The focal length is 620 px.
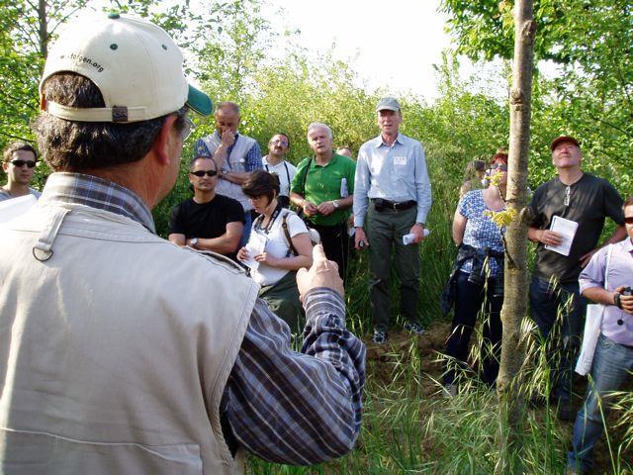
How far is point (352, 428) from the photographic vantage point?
1374mm

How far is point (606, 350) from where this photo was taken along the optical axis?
4.01 m

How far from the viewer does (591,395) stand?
3.88 m

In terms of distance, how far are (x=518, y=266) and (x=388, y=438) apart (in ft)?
3.46

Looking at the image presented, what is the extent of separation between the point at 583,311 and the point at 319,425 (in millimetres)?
4275

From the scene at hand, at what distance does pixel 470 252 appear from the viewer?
5.43 metres

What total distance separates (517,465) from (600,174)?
425 centimetres

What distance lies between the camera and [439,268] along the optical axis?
6.85 metres

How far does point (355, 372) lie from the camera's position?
144 centimetres

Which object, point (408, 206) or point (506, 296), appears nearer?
point (506, 296)

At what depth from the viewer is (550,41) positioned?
8.04 meters

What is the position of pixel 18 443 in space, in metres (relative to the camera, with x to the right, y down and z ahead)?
(-0.56, 0.39, 1.17)

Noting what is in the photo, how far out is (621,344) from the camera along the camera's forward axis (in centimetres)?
398

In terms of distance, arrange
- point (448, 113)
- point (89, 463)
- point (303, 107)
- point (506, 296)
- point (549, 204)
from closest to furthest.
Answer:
point (89, 463), point (506, 296), point (549, 204), point (448, 113), point (303, 107)

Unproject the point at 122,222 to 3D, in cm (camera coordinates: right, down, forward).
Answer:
(-39, -3, 126)

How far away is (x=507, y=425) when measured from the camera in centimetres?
270

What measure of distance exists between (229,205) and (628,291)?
3.37 metres

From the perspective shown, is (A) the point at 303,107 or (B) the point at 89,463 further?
(A) the point at 303,107

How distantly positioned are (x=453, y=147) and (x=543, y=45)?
90.1 inches

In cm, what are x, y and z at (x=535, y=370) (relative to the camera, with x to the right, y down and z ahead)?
(102, 62, 291)

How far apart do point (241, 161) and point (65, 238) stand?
541 centimetres

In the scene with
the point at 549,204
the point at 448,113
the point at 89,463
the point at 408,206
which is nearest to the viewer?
the point at 89,463

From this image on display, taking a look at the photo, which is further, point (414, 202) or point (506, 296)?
point (414, 202)
